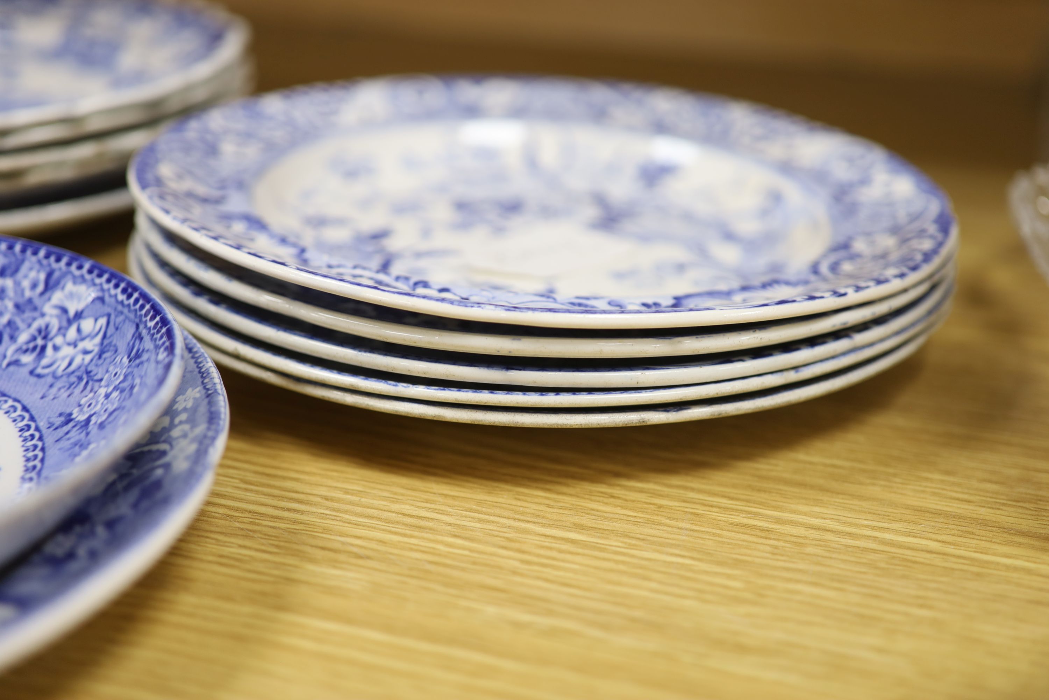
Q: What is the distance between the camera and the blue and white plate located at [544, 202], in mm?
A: Around 463 mm
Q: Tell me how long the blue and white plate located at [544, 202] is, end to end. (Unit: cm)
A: Around 25.0 cm
